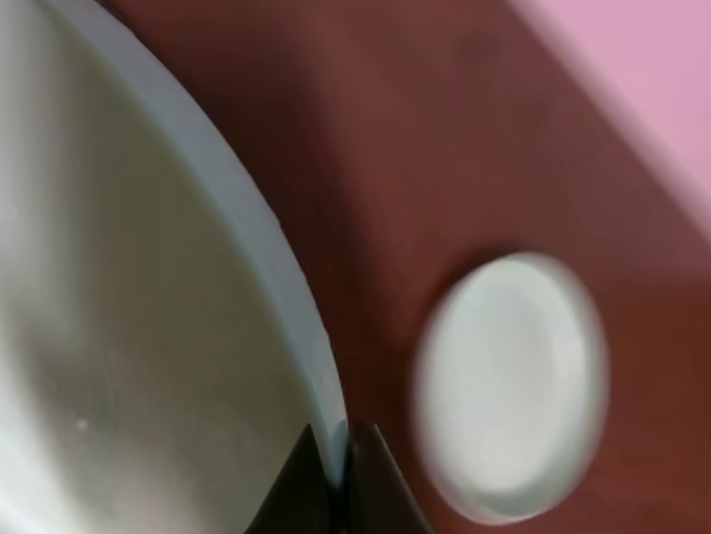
Taking depth into account, point (505, 519) and point (575, 212) are 27.2 centimetres apart.
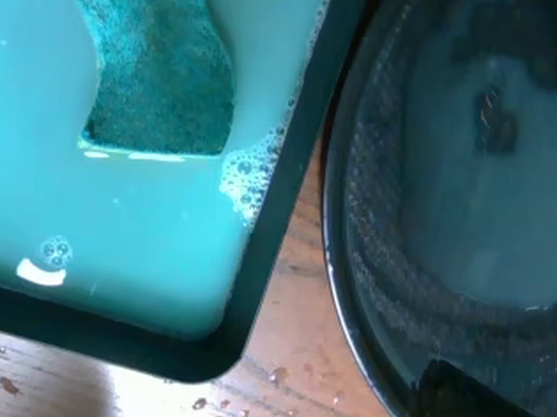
Taking depth into account, point (354, 128) and point (483, 205) are 8.1 centimetres apart.
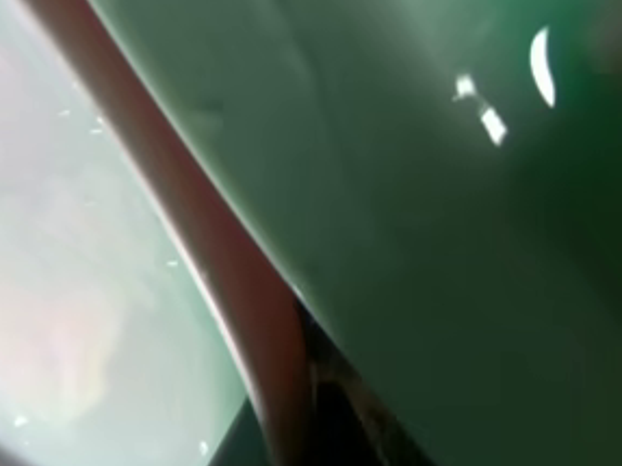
Taking depth into account, point (603, 209) and point (484, 200) are 1.3 centimetres apart.
